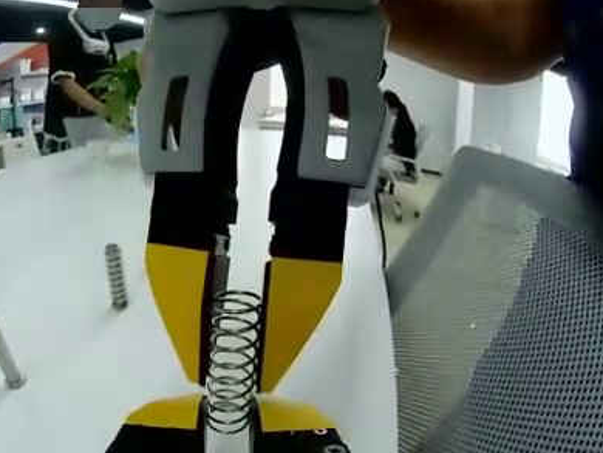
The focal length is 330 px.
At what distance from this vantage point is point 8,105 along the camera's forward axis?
250.6cm

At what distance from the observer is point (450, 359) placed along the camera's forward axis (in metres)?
0.23

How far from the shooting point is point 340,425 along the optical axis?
0.549 feet

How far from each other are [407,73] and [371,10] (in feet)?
17.01

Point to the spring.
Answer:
[235,351]

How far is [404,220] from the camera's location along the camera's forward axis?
9.942ft

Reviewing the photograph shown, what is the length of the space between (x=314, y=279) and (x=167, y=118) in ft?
0.22

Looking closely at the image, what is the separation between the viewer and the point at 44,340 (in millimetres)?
182

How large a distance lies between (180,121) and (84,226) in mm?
402

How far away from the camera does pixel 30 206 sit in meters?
0.46

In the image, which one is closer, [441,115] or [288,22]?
[288,22]

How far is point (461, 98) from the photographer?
4.15 meters

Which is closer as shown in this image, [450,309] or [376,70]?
[376,70]

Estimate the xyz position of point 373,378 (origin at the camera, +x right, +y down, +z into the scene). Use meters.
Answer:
(0.054, 0.103, 0.207)

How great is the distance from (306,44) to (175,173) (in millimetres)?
60

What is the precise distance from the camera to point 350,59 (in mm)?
95

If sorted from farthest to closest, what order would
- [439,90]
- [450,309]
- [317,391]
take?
[439,90], [450,309], [317,391]

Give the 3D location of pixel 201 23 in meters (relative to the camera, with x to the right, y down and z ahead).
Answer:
(-0.030, -0.070, 0.092)
